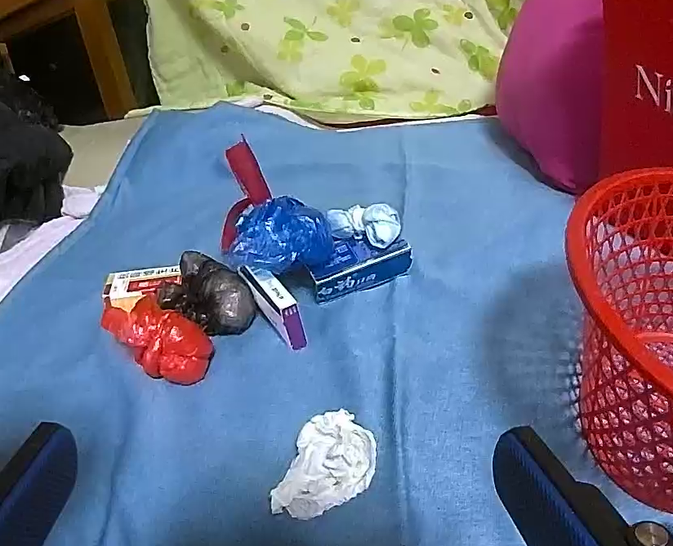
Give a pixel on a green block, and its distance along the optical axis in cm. This image doesn't seem to have a green block in it.
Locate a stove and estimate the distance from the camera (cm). I don't see a stove.
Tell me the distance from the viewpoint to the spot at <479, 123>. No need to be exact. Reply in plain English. It's 84 cm away.
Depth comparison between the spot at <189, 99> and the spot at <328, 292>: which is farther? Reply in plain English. The spot at <189, 99> is deeper.
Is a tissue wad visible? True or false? True.
